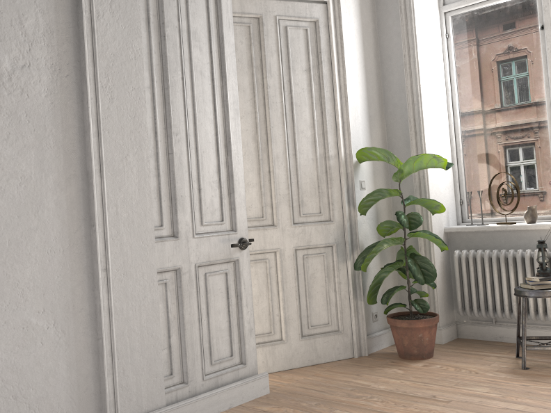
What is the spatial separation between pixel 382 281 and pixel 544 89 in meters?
2.03

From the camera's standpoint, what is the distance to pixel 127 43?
3.40m

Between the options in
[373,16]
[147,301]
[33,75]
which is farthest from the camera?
[373,16]

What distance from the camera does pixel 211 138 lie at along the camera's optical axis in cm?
390

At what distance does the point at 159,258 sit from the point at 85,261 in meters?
0.49

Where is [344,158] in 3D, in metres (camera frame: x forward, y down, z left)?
(4.91, -0.38, -0.54)

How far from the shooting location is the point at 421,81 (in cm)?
519

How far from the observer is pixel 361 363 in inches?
185

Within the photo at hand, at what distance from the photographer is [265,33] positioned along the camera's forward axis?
15.2 feet

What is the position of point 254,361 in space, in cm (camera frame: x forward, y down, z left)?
(405, 101, 14)

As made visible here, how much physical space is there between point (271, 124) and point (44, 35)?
6.52 feet

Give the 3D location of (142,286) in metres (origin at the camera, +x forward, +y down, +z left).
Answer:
(3.39, 0.44, 0.73)

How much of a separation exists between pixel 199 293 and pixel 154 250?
1.49ft

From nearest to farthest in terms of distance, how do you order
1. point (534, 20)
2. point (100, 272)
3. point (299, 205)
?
point (100, 272), point (299, 205), point (534, 20)

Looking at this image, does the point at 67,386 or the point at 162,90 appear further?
the point at 162,90

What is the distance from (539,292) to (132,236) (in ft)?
8.97

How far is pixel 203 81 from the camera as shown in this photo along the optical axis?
3.88 metres

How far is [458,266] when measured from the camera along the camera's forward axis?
5144 mm

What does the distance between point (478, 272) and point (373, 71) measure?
1.88 metres

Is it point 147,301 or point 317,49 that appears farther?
point 317,49

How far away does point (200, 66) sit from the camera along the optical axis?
12.7 ft

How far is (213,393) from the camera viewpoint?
146 inches
